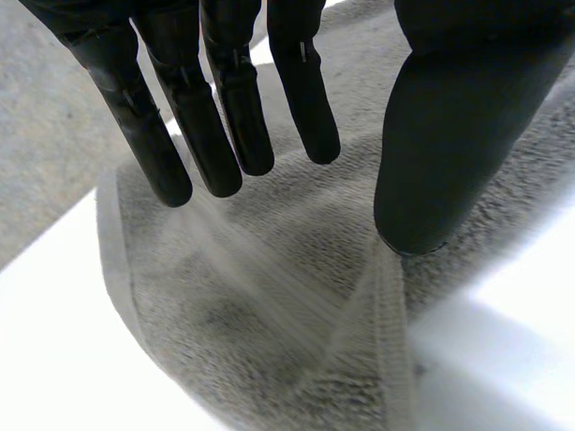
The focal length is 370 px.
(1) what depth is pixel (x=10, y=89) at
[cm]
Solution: About 50 cm.
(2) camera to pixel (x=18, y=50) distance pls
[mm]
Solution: Its depth is about 497 mm.
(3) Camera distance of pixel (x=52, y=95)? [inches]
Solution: Depth: 21 in.
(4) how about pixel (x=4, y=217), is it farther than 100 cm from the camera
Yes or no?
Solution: No.
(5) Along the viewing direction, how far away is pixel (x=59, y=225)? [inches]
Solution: Pixel (x=59, y=225) sits about 21 in away.
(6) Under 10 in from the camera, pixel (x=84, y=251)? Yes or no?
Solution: No.
